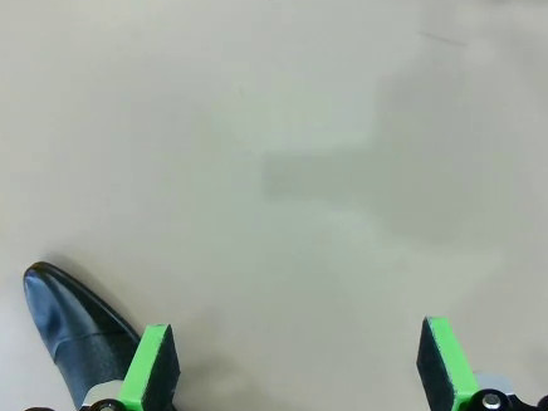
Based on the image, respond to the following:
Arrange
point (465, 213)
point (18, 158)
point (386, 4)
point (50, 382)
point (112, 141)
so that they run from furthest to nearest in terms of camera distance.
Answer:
point (50, 382), point (18, 158), point (112, 141), point (465, 213), point (386, 4)

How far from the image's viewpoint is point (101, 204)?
0.33 metres

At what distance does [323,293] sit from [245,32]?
18.1 centimetres

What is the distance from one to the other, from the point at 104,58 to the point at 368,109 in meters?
0.18

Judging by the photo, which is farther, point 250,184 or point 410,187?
point 250,184

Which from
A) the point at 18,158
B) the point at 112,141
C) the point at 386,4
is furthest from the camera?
the point at 18,158

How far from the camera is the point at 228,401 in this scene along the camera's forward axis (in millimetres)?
352

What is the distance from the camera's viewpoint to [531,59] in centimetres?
23.9

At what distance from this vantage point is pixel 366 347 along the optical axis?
12.35 inches

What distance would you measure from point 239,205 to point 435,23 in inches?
6.75

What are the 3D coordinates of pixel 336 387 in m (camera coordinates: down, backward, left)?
(0.140, -0.328, -0.047)

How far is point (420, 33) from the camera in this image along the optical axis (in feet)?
0.82

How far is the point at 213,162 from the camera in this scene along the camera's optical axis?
0.30 m

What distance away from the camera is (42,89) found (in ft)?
1.02

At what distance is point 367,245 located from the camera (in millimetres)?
293

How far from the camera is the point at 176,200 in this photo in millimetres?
311

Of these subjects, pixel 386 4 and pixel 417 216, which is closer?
pixel 386 4

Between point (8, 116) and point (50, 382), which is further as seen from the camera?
point (50, 382)

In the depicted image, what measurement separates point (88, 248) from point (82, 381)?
4.11 inches

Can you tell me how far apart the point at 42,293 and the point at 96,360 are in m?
0.07

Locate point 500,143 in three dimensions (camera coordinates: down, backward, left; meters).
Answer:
(-0.038, -0.258, -0.141)

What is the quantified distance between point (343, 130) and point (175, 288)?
168mm

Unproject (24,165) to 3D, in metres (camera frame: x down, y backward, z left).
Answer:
(-0.032, -0.330, 0.202)
